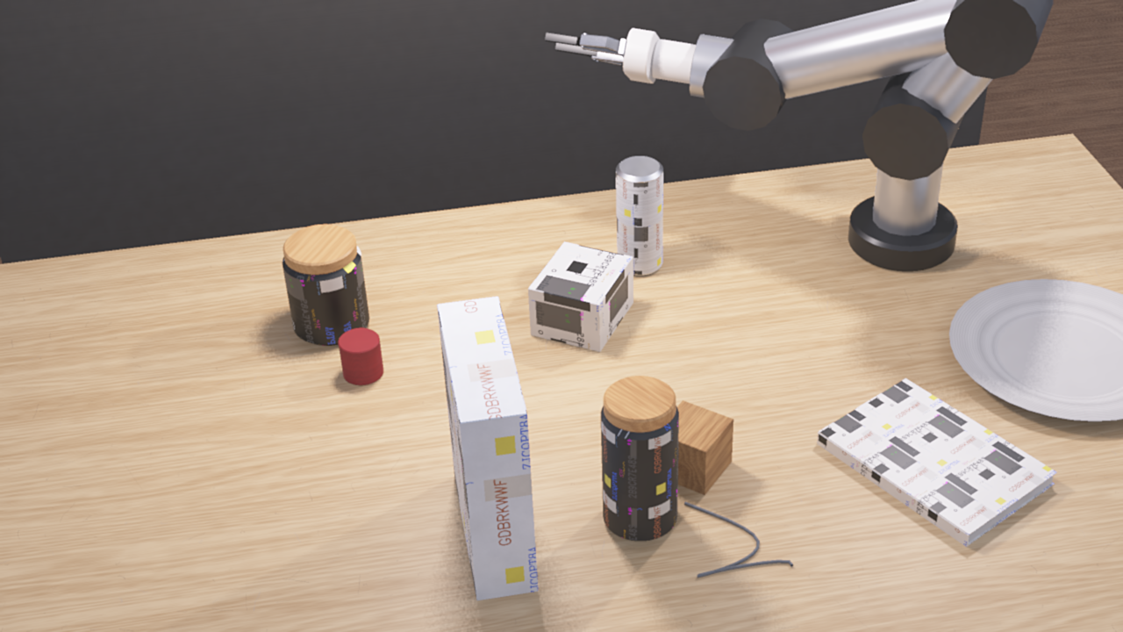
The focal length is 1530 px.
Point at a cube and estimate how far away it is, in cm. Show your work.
Position in the image: (703, 447)
Endpoints: (705, 409), (705, 493)
Size in the image = 493 - 409 = 84 px
Real size ≈ 8.1 cm
Depth = focal length * real size / size in the image = 1530 * 8.1 / 84 = 147.5 cm
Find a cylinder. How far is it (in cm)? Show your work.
Position in the image: (361, 356)
Endpoints: (357, 328), (365, 384)
Size in the image = sqrt((365 - 357)^2 + (384 - 328)^2) = 57 px
Real size ≈ 6.0 cm
Depth = focal length * real size / size in the image = 1530 * 6.0 / 57 = 161.1 cm
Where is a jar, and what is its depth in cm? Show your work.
Position in the image: (640, 458)
Endpoints: (639, 376), (639, 541)
Size in the image = 541 - 376 = 165 px
Real size ≈ 15.8 cm
Depth = focal length * real size / size in the image = 1530 * 15.8 / 165 = 146.5 cm
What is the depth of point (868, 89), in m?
2.235
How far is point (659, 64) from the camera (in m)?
1.792
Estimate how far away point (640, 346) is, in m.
1.661
